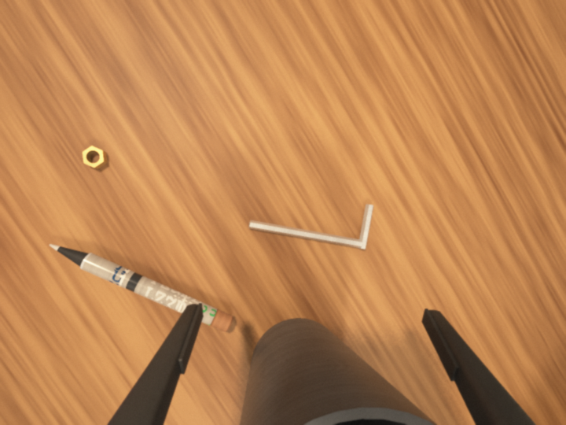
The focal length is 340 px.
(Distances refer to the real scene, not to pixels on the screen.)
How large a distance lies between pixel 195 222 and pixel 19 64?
119 millimetres

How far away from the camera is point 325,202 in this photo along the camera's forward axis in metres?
0.192

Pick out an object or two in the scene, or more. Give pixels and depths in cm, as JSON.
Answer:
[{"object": "cup", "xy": [318, 382], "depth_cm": 10.5}, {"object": "hex key", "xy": [320, 235], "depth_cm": 18.7}, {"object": "nut", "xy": [89, 153], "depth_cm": 17.3}, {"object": "pen", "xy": [144, 286], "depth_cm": 17.2}]

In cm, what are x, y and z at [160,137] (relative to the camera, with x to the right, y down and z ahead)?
(-6.5, -4.0, 18.0)

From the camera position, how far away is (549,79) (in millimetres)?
206

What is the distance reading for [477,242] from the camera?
20.3 centimetres

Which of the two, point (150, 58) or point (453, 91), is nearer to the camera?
point (150, 58)

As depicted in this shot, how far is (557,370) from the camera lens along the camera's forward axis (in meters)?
0.211

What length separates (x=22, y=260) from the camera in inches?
6.83

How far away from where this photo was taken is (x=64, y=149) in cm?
17.5

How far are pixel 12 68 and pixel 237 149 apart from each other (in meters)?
0.120

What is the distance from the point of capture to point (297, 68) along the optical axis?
0.188 m

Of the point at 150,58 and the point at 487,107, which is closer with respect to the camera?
the point at 150,58

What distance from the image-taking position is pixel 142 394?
85 mm

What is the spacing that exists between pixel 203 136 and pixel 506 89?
0.182 meters

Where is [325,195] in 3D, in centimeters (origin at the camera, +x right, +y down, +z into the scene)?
(2.4, -1.0, 19.1)

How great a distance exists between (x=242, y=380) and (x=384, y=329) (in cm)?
8.6
